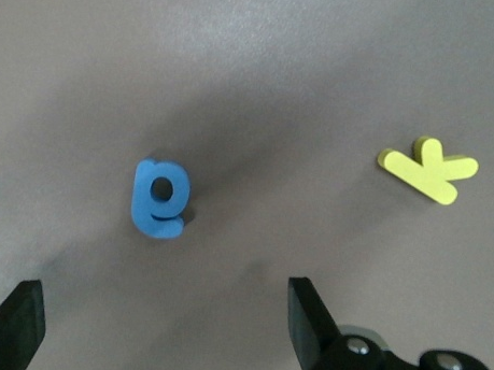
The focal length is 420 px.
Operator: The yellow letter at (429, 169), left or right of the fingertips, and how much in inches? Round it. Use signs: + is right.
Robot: +4
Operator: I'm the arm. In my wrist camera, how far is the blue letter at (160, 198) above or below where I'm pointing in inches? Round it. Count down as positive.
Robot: -1
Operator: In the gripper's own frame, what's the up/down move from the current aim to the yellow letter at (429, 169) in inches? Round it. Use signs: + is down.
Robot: -2
